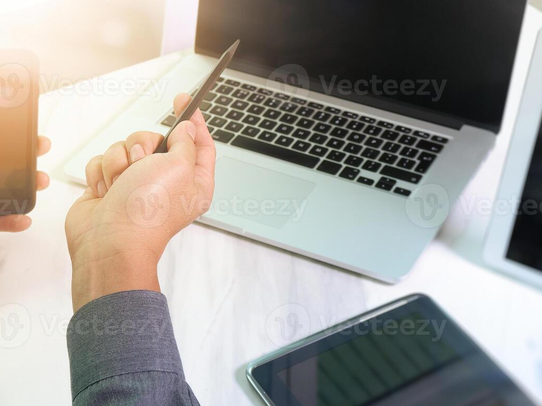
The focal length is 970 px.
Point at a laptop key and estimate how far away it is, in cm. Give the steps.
Position in the image: (275, 152)
Endpoints: (233, 139), (318, 162)
Apparent span = √((318 - 233)² + (162 - 139)²) = 88 px
Physical span ≈ 8.3 cm
Distance = focal length × physical span / apparent span = 970 × 8.3 / 88 = 91.5 cm
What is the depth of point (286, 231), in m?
0.84
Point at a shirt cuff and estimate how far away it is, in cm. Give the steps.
Position in the image: (121, 338)
Endpoints: (70, 355), (170, 321)
Apparent span = √((170 - 70)² + (355 - 321)²) = 106 px
Physical span ≈ 7.6 cm
Distance = focal length × physical span / apparent span = 970 × 7.6 / 106 = 69.5 cm
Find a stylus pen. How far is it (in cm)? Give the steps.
Position in the image: (201, 93)
Endpoints: (158, 152), (240, 40)
Apparent span = √((240 - 158)² + (152 - 40)²) = 139 px
Physical span ≈ 11.1 cm
Distance = focal length × physical span / apparent span = 970 × 11.1 / 139 = 77.5 cm
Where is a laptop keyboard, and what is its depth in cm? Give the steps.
Position in the image: (318, 135)
Endpoints: (167, 114), (429, 165)
Apparent span = √((429 - 167)² + (165 - 114)²) = 267 px
Physical span ≈ 25.9 cm
Distance = focal length × physical span / apparent span = 970 × 25.9 / 267 = 94.1 cm
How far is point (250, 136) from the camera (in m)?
0.94
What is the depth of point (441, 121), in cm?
96.8
